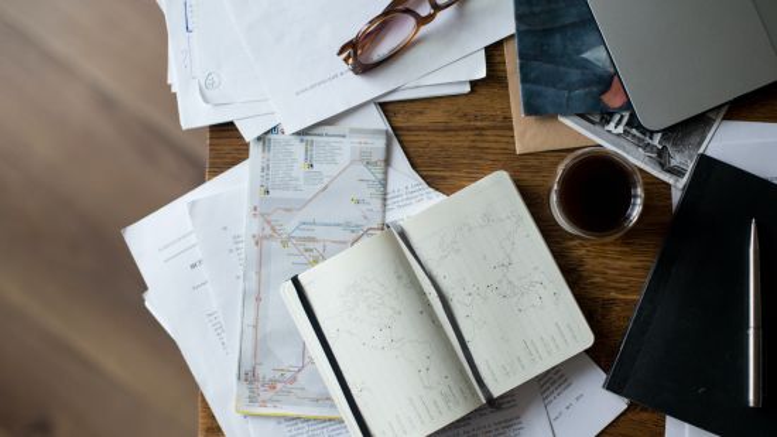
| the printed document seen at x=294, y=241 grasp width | 0.097m |
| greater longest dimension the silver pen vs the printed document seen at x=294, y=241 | the printed document |
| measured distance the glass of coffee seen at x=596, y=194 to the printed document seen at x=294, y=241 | 0.223m |
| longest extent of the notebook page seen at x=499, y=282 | 0.141m |
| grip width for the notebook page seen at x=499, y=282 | 0.080m |
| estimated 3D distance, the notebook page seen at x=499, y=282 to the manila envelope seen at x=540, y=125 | 0.119m |
